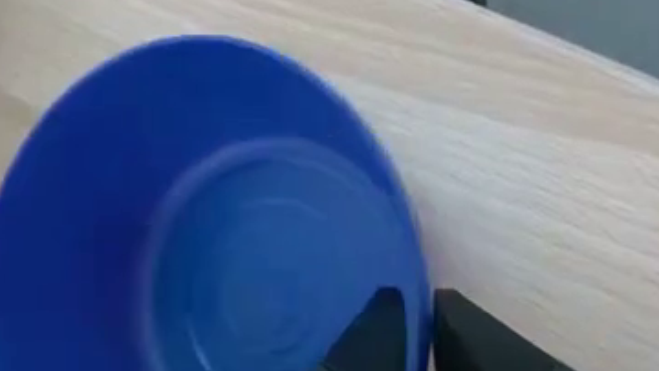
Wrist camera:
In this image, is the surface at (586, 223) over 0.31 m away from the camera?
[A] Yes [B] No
B
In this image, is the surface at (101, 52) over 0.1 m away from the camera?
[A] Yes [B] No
A
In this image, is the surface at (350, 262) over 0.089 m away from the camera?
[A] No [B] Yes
B
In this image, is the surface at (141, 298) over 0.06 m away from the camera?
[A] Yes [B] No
A
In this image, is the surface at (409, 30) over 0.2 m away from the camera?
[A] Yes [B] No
B
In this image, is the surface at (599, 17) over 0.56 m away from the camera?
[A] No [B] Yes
B
